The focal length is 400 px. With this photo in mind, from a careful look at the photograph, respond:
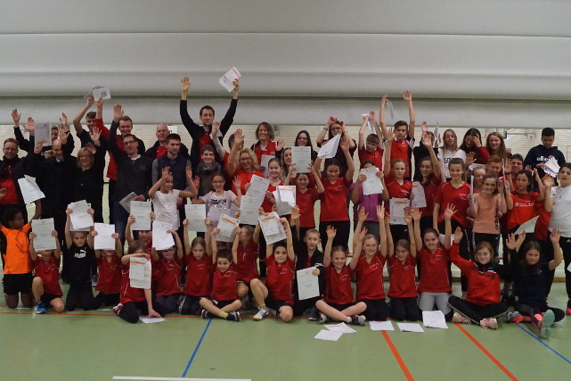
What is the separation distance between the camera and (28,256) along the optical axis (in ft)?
16.6

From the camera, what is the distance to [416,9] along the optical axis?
18.8 ft

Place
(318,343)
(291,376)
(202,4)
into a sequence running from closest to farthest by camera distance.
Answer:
(291,376) → (318,343) → (202,4)

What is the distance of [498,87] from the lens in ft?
18.8

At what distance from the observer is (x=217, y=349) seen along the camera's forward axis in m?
3.94

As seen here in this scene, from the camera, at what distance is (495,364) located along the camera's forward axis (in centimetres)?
371

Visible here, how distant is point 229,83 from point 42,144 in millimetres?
2733

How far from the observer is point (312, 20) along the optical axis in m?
5.77

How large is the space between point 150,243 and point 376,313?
2.92m

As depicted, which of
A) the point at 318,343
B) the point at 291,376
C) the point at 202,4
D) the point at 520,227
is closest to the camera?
the point at 291,376

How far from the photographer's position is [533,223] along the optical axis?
16.0ft

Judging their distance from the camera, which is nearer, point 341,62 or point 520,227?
point 520,227

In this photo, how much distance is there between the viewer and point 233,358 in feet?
12.3

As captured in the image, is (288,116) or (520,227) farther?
(288,116)

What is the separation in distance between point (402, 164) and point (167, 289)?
3.48 m

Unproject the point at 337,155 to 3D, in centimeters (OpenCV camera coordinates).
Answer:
(73, -50, 580)

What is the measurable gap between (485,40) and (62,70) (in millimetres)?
5979

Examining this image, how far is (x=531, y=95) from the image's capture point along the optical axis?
227 inches

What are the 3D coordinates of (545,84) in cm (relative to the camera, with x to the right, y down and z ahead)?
(363, -148, 574)

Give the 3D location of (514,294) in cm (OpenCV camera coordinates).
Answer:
(290, 131, 520)

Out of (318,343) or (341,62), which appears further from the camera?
(341,62)

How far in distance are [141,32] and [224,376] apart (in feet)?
15.6

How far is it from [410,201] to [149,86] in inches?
158
